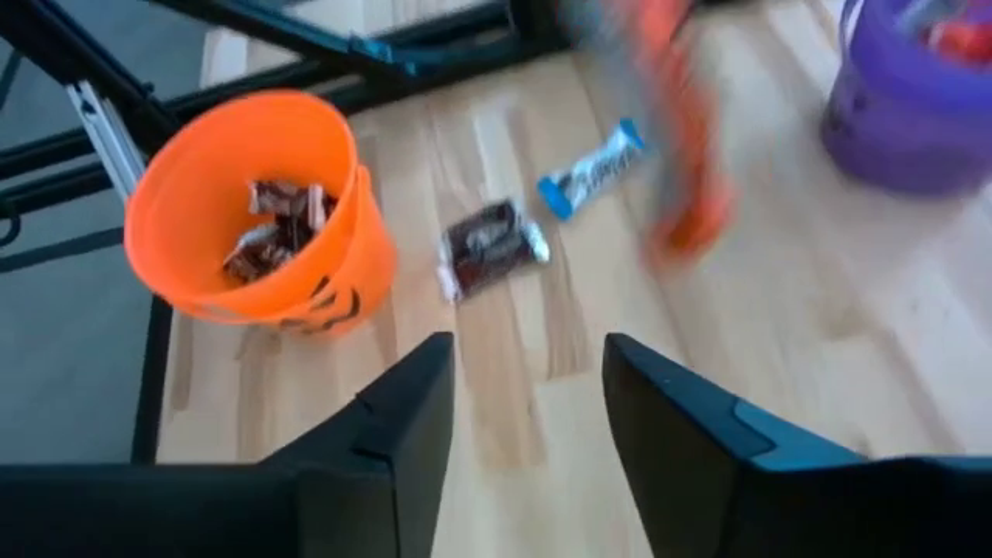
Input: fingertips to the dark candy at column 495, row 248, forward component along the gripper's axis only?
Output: 0.250 meters.
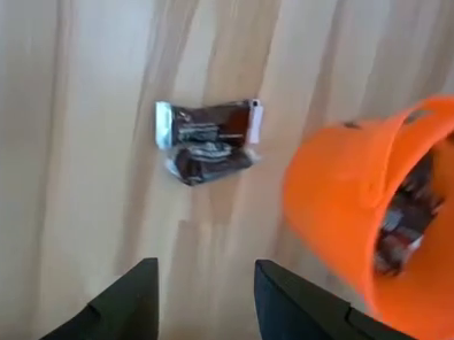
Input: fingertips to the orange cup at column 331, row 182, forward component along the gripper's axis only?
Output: 0.132 meters.
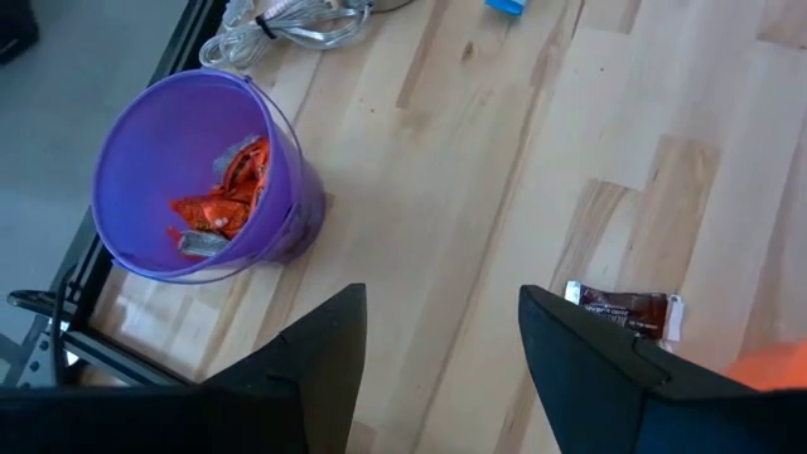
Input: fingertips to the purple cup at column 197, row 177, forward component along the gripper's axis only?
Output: 0.254 meters.
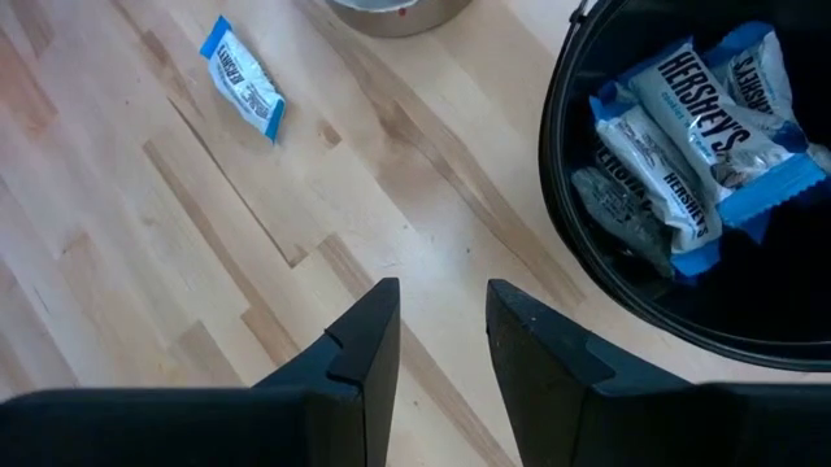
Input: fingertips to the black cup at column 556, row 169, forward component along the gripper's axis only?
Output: 0.046 meters.
